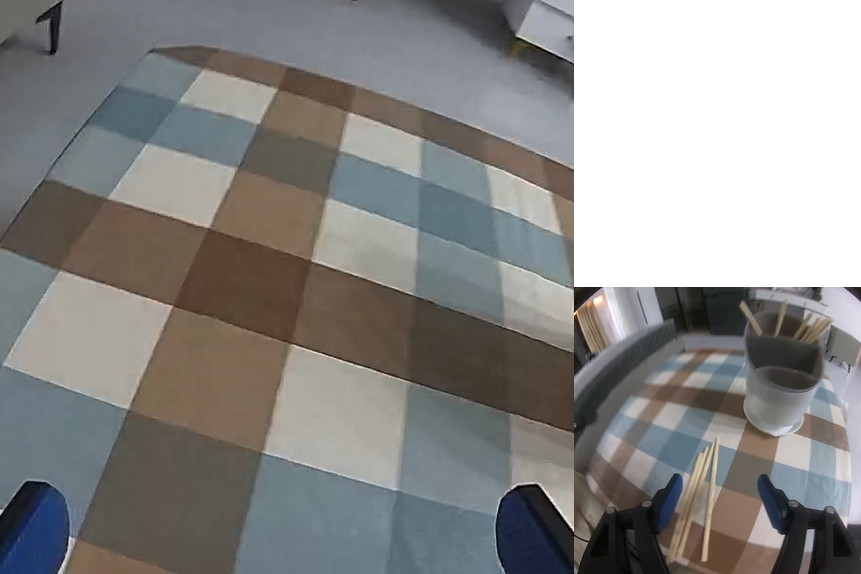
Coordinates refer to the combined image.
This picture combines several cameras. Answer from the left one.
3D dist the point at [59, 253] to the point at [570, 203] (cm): 42
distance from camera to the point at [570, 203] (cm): 49
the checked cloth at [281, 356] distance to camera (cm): 29
